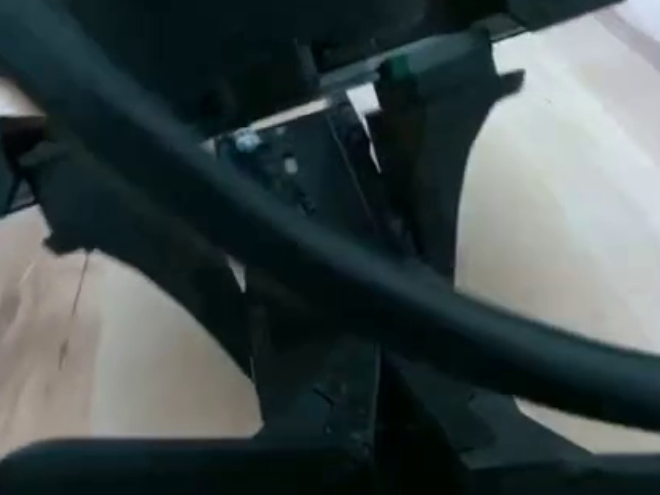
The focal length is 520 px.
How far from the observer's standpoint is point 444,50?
11.9 centimetres

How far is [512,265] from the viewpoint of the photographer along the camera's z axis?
0.17 m

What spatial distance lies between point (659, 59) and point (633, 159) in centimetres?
7.1

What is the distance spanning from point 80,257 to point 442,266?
14.1 centimetres

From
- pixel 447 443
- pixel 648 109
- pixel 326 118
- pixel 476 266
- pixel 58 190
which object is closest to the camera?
pixel 447 443

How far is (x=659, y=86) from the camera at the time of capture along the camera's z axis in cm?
22.2

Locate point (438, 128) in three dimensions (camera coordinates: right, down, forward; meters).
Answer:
(0.027, -0.029, 0.127)

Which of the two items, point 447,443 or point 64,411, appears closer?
point 447,443

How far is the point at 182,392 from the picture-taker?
0.517 ft

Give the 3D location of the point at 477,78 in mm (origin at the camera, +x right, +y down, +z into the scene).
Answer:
(35, -40, 124)

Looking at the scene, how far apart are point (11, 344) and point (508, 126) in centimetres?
20.8

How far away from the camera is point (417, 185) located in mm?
133

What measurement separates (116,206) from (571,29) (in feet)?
0.79

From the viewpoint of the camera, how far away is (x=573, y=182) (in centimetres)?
19.4

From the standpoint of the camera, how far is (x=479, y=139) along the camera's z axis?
21.3cm

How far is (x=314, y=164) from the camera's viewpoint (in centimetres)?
14.5

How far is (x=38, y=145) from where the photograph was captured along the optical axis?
11.4 centimetres

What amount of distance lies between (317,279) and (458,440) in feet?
0.10

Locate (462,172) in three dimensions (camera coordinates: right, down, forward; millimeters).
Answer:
(34, -19, 135)

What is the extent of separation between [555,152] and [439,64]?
0.11 metres

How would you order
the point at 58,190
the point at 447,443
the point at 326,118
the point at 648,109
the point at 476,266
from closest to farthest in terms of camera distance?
the point at 447,443
the point at 58,190
the point at 326,118
the point at 476,266
the point at 648,109

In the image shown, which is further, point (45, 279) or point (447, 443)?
point (45, 279)

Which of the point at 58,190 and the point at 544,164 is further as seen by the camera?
the point at 544,164
